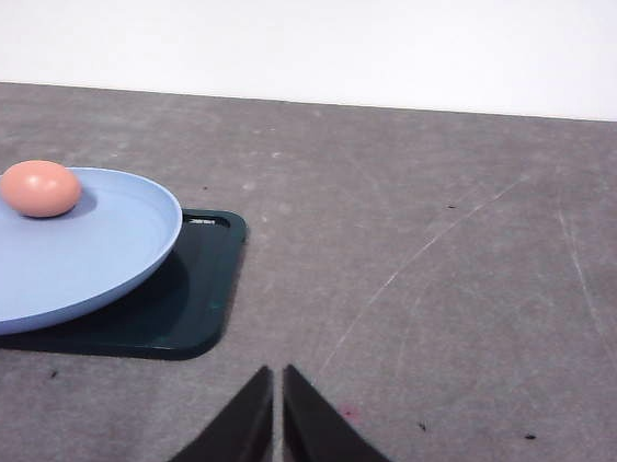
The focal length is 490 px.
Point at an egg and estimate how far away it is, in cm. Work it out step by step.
Location: (38, 188)
Edges: (40, 160), (40, 217)
Apparent size = 217 − 160 = 57 px
Real size ≈ 4.3 cm
Distance = focal length × real size / apparent size = 490 × 4.3 / 57 = 37.0 cm
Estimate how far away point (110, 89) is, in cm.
72.4
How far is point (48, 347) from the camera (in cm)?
28.3
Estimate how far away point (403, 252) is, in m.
0.388
